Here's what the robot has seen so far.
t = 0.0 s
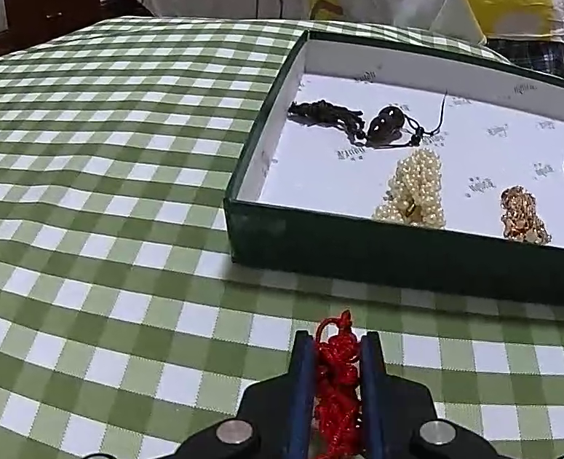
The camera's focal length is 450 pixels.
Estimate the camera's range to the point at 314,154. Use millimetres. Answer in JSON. {"value_mm": 247}
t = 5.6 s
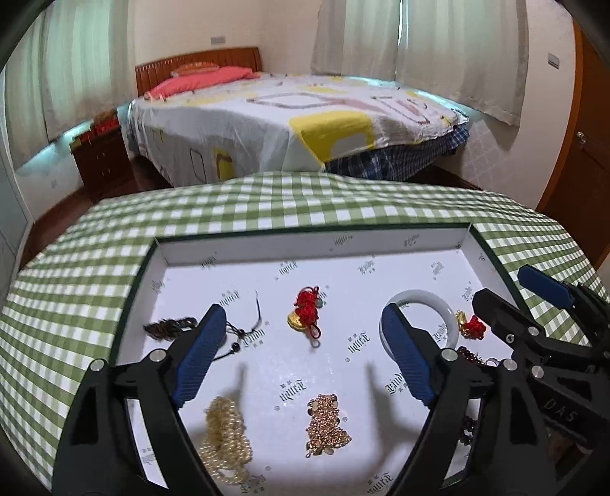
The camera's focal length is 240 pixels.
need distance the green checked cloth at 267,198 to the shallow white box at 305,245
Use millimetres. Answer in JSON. {"value_mm": 111}
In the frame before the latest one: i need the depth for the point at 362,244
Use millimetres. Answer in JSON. {"value_mm": 166}
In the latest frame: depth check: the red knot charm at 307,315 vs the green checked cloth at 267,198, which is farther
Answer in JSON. {"value": "green checked cloth"}
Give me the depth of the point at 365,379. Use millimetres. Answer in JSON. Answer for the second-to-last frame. {"value_mm": 93}
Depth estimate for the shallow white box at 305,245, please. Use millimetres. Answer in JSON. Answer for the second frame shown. {"value_mm": 206}
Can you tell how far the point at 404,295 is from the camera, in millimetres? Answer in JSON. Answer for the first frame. {"value_mm": 177}
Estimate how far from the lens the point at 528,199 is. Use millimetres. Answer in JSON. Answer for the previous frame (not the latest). {"value_mm": 214}
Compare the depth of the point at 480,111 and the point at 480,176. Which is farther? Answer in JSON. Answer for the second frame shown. {"value": "point at 480,176"}
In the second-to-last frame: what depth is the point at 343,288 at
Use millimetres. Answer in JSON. {"value_mm": 180}
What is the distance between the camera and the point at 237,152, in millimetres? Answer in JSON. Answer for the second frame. {"value_mm": 448}
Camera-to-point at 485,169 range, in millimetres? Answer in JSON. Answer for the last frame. {"value_mm": 1150}
